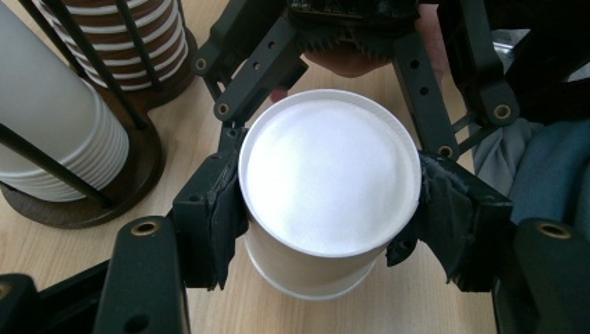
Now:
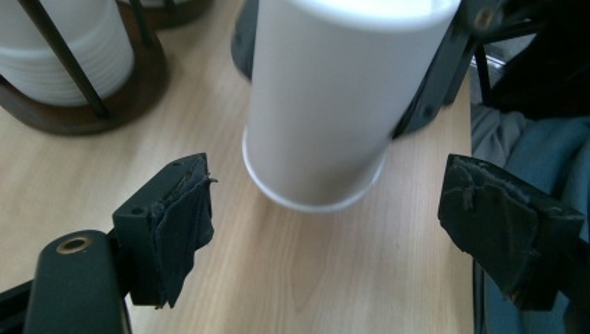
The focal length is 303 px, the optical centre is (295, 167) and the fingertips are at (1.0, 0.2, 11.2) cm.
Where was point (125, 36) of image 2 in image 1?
[119, 126]
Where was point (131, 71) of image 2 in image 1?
[127, 156]
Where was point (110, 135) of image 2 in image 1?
[117, 220]
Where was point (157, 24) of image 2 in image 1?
[147, 104]
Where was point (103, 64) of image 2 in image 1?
[100, 161]
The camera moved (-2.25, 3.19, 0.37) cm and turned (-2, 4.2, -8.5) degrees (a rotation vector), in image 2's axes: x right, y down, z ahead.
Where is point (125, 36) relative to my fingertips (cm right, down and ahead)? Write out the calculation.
Same point in image 1: (119, 126)
Lens distortion: small
Corrected for the turn = (119, 126) rotated by (2, -4.2, 8.5) degrees = (96, 84)
Parallax in y = 84 - 36 = 48 px
Pixels from centre = 84 - 167 = -83 px
Depth = (focal length * move down - pixels from centre * move ahead) / parallax = (303 * 3.19 - (-83) * 0.37) / 48 = (966.57 - (-30.71)) / 48 = 997.28 / 48 = 20.8 cm
Right of the camera = (x - centre x) * depth / focal length = (125 - 295) * 20.8 / 303 = -11.7 cm
Down from the camera = (y - centre y) * depth / focal length = (36 - 167) * 20.8 / 303 = -9.0 cm
From the fingertips = (right, down, depth) - fingertips = (-11.7, -9.0, 20.8) - (1.0, 0.2, 11.2) = (-12.7, -9.2, 9.6) cm
Is that point where the fingertips would close? no
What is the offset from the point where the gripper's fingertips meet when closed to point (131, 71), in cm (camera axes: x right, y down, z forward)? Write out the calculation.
Same point in image 1: (127, 156)
Lens distortion: small
Corrected for the turn = (127, 156) rotated by (2, -4.2, 8.5) degrees = (101, 117)
Parallax in y = 117 - 71 = 46 px
Pixels from centre = 117 - 167 = -50 px
Depth = (focal length * move down - pixels from centre * move ahead) / parallax = (303 * 3.19 - (-50) * 0.37) / 46 = (966.57 - (-18.5)) / 46 = 985.07 / 46 = 21.4 cm
Right of the camera = (x - centre x) * depth / focal length = (131 - 295) * 21.4 / 303 = -11.6 cm
Down from the camera = (y - centre y) * depth / focal length = (71 - 167) * 21.4 / 303 = -6.8 cm
From the fingertips = (right, down, depth) - fingertips = (-11.6, -6.8, 21.4) - (1.0, 0.2, 11.2) = (-12.6, -7.0, 10.2) cm
Is that point where the fingertips would close? no
